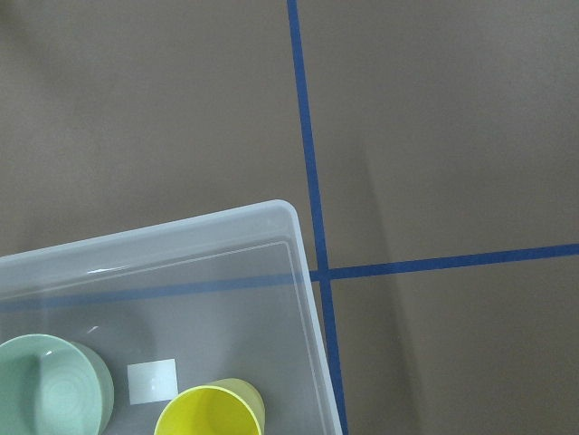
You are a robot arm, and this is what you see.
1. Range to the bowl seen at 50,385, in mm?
388
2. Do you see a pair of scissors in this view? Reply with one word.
No
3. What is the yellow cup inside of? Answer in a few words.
A translucent plastic bin
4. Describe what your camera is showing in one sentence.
A translucent plastic bin holding a pale green round container, a yellow cup and a small white square sits on a brownish surface marked with blue lines.
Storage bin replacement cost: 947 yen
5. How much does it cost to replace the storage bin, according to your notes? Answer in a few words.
947 yen
